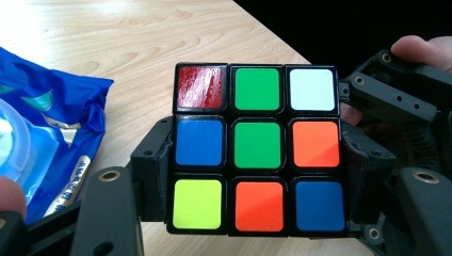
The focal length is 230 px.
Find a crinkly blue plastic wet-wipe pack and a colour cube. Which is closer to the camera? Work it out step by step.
Crinkly blue plastic wet-wipe pack: pixel (52, 99), depth ~ 17.6 cm
Colour cube: pixel (256, 179), depth ~ 8.3 cm
Compare the depths: 8.3 < 17.6
Closer: colour cube
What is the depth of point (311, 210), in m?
0.079
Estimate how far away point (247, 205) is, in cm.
8.1
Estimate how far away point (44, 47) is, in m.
0.232
